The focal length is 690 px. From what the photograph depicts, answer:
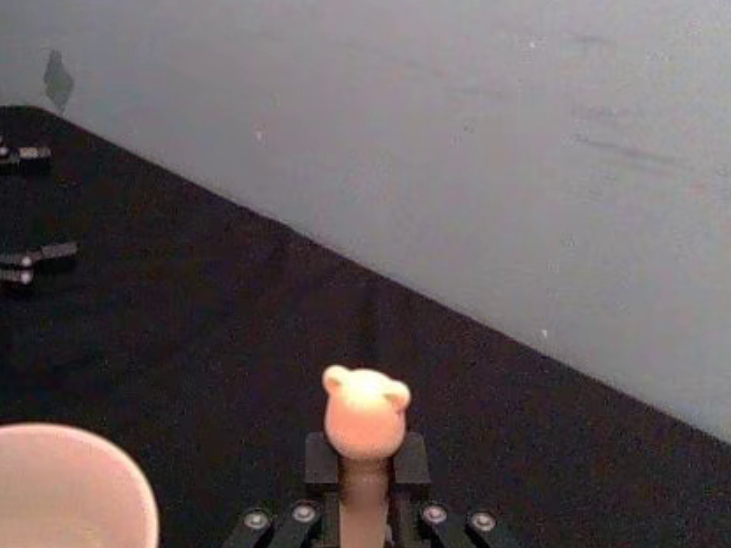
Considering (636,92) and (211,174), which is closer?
(636,92)

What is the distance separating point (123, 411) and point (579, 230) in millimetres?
311

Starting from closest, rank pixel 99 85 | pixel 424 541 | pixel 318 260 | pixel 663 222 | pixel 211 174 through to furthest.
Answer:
pixel 424 541
pixel 663 222
pixel 318 260
pixel 211 174
pixel 99 85

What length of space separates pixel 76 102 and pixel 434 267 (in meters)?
0.49

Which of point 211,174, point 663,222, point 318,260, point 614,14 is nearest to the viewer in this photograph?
point 614,14

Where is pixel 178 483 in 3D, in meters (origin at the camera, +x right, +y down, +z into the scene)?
(-0.104, 0.116, 0.386)

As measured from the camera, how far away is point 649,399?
1.555ft

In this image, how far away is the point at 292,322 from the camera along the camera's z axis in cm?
50.9

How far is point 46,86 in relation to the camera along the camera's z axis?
80.6cm

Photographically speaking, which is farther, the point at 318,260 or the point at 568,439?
the point at 318,260

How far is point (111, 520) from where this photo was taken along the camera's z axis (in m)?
0.32

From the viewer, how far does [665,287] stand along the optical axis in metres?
0.43

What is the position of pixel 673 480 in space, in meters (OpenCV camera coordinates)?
(0.177, 0.118, 0.413)

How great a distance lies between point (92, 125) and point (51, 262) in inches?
18.26

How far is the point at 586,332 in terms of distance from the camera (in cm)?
48.3

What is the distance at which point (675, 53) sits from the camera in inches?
14.74

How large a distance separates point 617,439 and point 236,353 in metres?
0.25

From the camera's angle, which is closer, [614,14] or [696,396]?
[614,14]

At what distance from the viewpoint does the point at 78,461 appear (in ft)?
1.04

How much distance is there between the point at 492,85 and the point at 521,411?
0.21 metres

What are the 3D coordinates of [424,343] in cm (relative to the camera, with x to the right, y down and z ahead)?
(4.1, 4.9, 49.9)

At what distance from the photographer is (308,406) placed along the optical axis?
0.44 m

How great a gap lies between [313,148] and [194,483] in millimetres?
293
